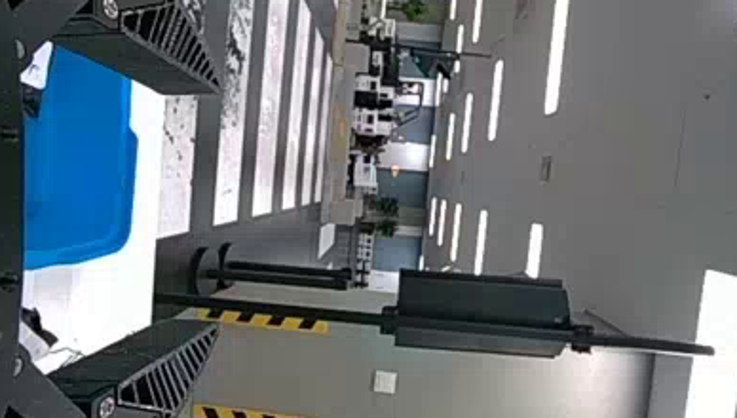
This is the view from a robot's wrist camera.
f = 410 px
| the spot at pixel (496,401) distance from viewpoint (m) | 2.42 |
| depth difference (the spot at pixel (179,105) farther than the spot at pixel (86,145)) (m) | 1.65 |
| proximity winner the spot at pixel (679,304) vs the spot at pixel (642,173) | spot at pixel (679,304) |
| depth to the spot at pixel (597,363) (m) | 2.37 |
